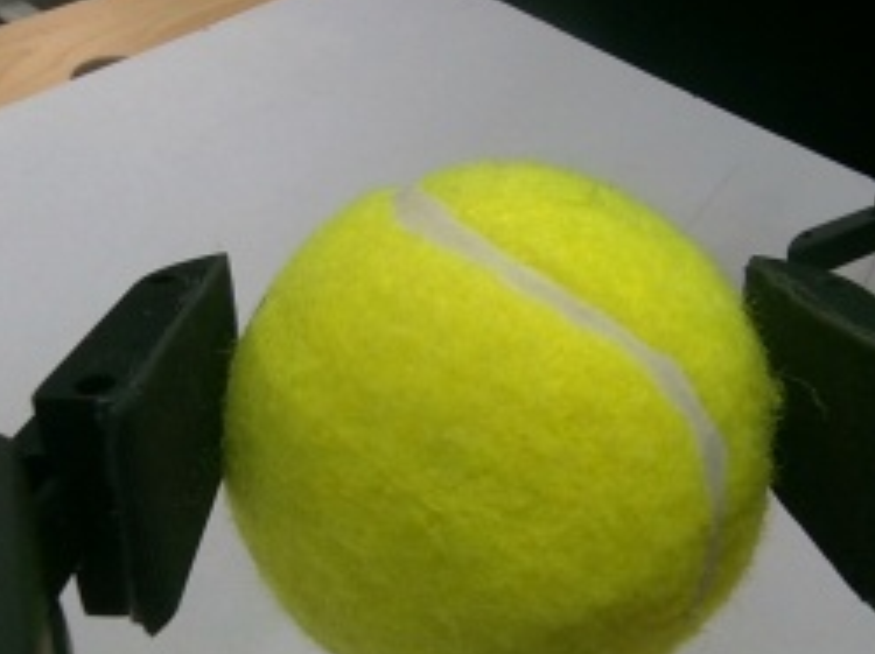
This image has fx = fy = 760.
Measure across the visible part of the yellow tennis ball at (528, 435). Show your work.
Physical size ≈ 6.7 cm
Endpoints: (225, 435), (771, 435)
Size in pixels = 771 - 225 = 546 px
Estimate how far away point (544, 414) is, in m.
0.077
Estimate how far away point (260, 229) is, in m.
0.348
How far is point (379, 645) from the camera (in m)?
0.089
